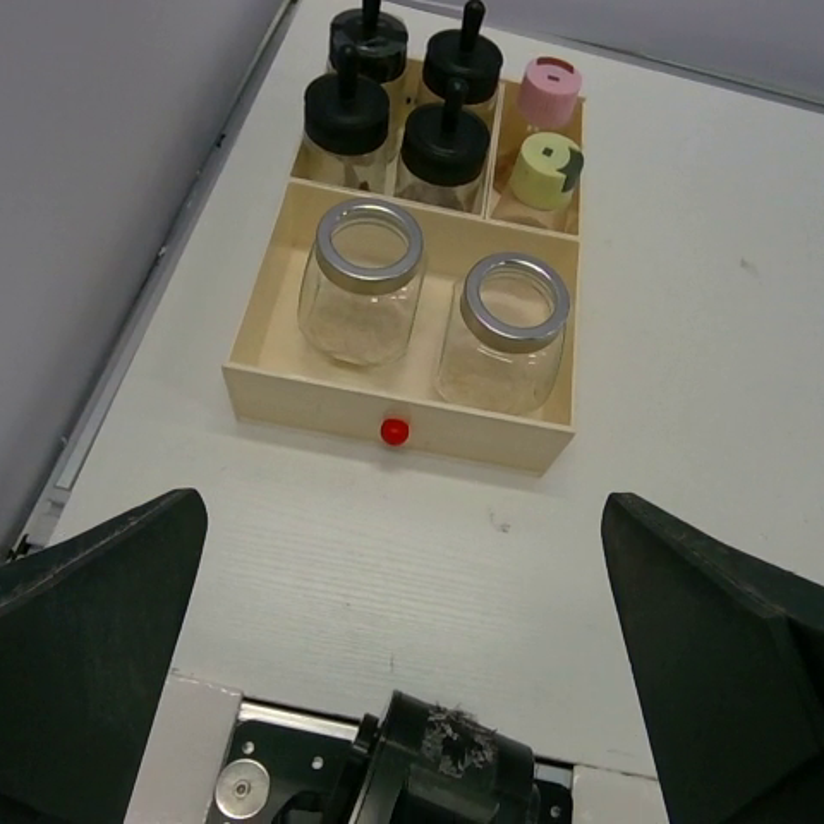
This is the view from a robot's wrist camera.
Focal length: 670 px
Question: Ignoring left-right and up-down, how far ahead of the fingers along the approach axis is the small red knob at pixel <393, 433>? (in cm)
Answer: Roughly 19.2 cm

Question: Where's the black caps at pixel <443, 148> relative to the claw, left or right?
Answer: Right

Question: quick check: the small red knob at pixel <393, 433> left or right of the tool tip
Answer: Left

